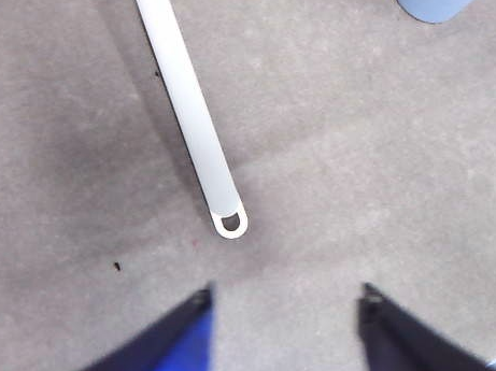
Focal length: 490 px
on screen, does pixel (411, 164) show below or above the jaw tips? Above.
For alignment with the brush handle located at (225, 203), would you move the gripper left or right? Left.
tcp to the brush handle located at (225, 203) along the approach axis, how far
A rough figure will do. About 0.15m.
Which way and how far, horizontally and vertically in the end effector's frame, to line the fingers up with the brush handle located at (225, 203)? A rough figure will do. Left: 0.04m, down: 0.03m.
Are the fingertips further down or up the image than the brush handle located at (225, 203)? Down.
